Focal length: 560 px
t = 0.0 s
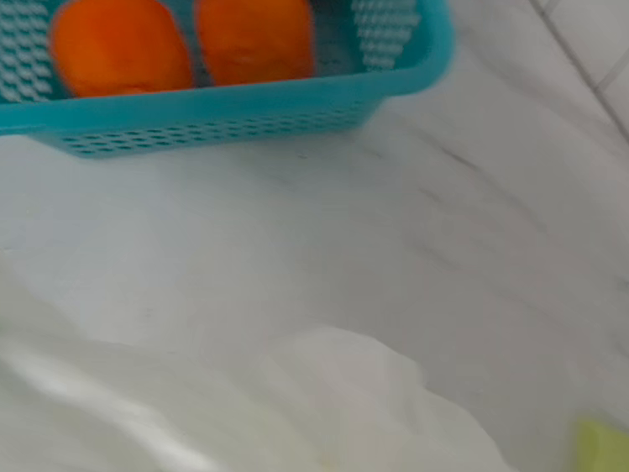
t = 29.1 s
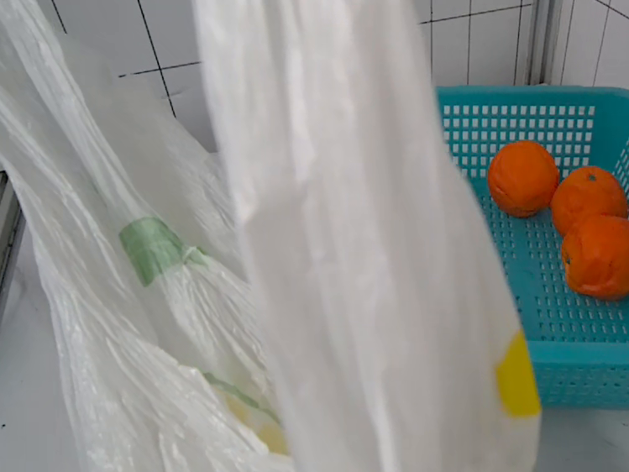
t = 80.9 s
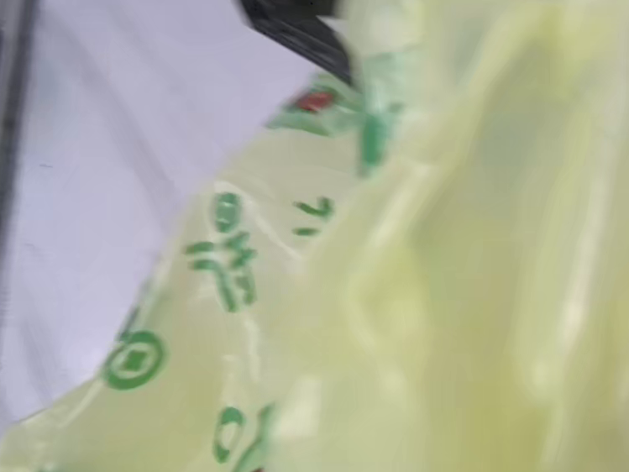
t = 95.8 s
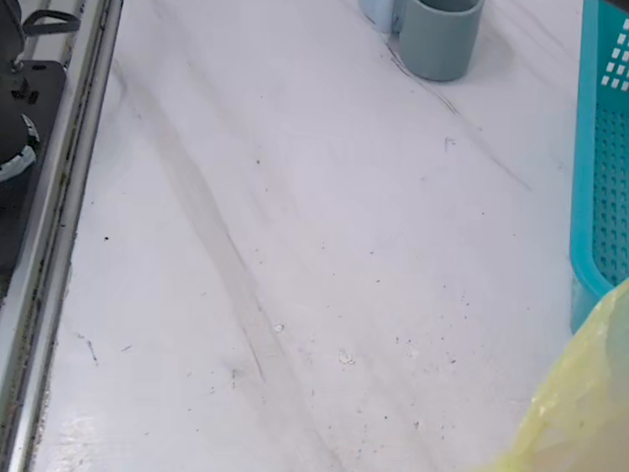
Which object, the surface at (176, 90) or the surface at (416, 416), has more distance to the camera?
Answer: The surface at (176, 90).
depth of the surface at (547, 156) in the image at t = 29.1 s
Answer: 21.3 inches.
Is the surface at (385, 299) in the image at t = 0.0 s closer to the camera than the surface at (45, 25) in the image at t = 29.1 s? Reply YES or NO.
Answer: NO.
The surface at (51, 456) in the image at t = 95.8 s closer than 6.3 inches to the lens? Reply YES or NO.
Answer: NO.
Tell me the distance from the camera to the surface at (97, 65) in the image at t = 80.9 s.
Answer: 23.4 inches.
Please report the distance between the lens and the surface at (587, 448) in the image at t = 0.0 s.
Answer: 13.1 inches.
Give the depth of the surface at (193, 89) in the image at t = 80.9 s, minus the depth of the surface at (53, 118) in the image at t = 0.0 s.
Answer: 11.0 inches.
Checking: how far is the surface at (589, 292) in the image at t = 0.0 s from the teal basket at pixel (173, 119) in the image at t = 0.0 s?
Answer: 11.1 inches.
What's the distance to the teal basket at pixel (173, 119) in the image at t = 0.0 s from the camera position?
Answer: 11.5 inches.
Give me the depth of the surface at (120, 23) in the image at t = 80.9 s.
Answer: 24.5 inches.
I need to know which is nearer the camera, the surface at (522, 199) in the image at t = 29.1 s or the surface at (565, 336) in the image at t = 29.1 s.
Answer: The surface at (565, 336) in the image at t = 29.1 s.
